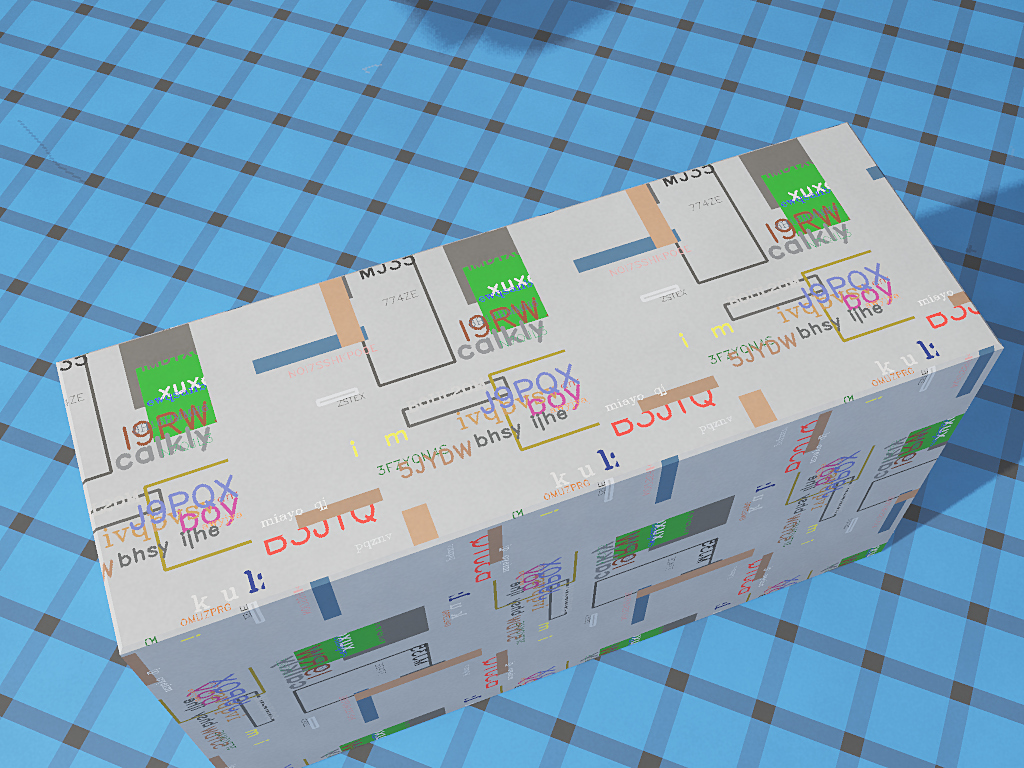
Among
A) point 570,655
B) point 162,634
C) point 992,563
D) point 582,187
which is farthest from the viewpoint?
point 582,187

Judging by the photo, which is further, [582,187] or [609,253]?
[582,187]

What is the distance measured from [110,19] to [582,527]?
0.900ft

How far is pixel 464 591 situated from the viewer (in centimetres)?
23.1

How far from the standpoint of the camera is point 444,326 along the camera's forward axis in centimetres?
23.1

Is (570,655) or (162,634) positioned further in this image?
(570,655)

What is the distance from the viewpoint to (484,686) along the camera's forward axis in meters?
0.281

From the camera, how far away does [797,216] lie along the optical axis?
0.798ft

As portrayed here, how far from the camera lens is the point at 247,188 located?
1.216 feet

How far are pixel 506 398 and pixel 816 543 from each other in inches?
3.88

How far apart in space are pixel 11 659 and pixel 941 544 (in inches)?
8.94

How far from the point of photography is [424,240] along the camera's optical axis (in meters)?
0.360

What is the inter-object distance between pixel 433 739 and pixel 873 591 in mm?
111

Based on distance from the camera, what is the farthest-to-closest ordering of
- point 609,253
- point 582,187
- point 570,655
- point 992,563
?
point 582,187 → point 992,563 → point 570,655 → point 609,253

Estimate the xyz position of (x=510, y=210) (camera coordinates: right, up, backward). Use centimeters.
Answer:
(0.0, 5.1, -36.5)

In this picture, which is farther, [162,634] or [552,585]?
[552,585]

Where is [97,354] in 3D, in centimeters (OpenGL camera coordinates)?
(-7.6, 0.5, -22.9)

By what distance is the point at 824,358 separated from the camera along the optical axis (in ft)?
0.743

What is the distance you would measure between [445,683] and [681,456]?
0.283 feet

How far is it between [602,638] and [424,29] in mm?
216

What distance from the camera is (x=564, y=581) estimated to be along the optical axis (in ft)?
0.804

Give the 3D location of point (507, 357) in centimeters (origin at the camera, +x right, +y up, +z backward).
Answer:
(-0.1, 0.5, -22.7)

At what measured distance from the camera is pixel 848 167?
0.819 feet
